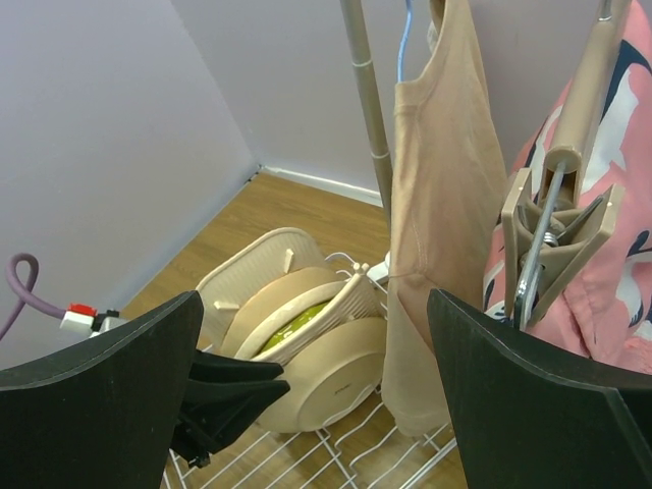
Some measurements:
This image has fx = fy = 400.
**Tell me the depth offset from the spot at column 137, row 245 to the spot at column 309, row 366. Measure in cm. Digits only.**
-45.5

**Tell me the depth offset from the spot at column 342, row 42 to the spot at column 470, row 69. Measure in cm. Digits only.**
-24.4

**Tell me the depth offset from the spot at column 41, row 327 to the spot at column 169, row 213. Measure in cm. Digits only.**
14.9

